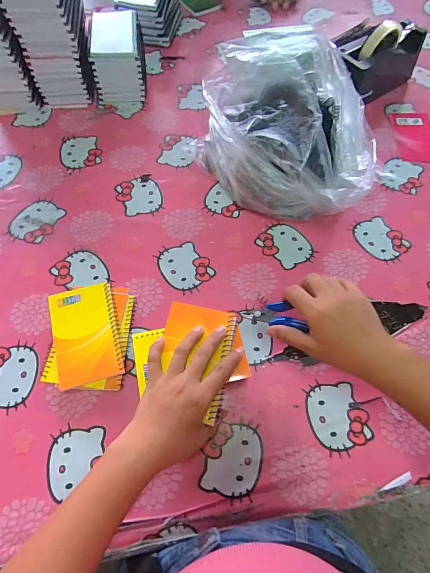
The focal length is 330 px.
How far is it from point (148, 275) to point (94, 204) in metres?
0.169

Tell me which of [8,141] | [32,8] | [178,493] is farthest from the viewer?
[8,141]

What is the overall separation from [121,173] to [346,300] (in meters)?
0.447

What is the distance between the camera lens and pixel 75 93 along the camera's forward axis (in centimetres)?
64.3

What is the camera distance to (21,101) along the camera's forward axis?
628 millimetres

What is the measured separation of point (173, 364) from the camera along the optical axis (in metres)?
0.363

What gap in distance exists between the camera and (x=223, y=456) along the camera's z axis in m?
0.398

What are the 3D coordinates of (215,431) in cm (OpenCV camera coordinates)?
(0.1, 17.9, 41.0)

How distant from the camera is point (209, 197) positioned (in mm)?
569

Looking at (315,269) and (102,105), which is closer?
(315,269)

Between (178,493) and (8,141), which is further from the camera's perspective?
(8,141)

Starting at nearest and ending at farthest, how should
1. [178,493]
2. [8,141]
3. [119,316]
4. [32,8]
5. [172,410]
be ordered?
[172,410] → [178,493] → [119,316] → [32,8] → [8,141]

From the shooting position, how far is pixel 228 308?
0.481 metres

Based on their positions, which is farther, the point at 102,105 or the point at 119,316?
the point at 102,105

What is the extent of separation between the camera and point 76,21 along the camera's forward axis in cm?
56.7

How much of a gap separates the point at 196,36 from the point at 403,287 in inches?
28.98

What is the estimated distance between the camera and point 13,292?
487 mm

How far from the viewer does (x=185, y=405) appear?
13.06 inches

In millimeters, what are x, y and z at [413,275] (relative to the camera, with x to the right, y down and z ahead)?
(307, -17, 512)

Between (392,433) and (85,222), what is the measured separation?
535 mm

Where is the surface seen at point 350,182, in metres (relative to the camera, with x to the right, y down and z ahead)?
(0.195, -0.149, 0.474)

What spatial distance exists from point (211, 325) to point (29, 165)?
467 mm

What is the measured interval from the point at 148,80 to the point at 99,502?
756 mm
